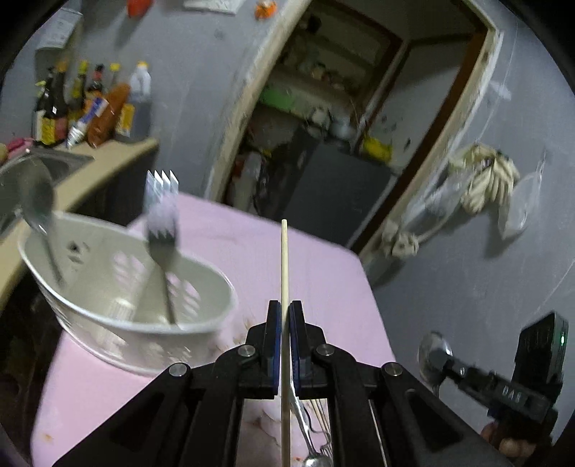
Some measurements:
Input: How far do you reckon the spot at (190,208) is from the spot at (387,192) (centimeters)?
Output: I'd say 111.6 centimeters.
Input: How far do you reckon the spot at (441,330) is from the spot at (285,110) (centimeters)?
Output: I'd say 173.6 centimeters.
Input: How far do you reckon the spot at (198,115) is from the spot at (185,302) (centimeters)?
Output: I'd say 59.9 centimeters.
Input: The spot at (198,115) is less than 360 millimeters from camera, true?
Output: nope
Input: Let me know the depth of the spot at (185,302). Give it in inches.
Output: Around 7.1 inches.
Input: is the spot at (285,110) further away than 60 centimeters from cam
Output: yep
